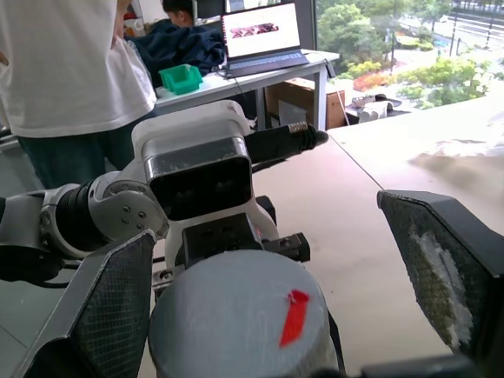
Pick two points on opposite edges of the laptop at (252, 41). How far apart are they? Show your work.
Actual span ≈ 30.7 cm
Opposite edges: (226, 46), (298, 33)
Apparent span = √((298 − 226)² + (46 − 33)²) = 73 px
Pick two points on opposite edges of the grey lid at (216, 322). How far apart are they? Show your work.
Actual span ≈ 4.6 cm
Opposite edges: (150, 334), (325, 305)
Apparent span = √((325 − 150)² + (334 − 305)²) = 177 px
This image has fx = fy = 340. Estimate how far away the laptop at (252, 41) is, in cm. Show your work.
Depth = focal length × actual span ÷ apparent span = 340 × 30.7 ÷ 73 = 143.0 cm
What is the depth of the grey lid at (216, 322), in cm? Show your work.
Depth = focal length × actual span ÷ apparent span = 340 × 4.6 ÷ 177 = 8.8 cm
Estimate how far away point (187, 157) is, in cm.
13.4
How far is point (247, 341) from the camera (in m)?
0.080
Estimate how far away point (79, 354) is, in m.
0.061
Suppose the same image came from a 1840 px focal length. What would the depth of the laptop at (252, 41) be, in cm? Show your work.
Depth = focal length × actual span ÷ apparent span = 1840 × 30.7 ÷ 73 = 773.8 cm
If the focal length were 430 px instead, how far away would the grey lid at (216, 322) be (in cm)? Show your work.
Depth = focal length × actual span ÷ apparent span = 430 × 4.6 ÷ 177 = 11.2 cm
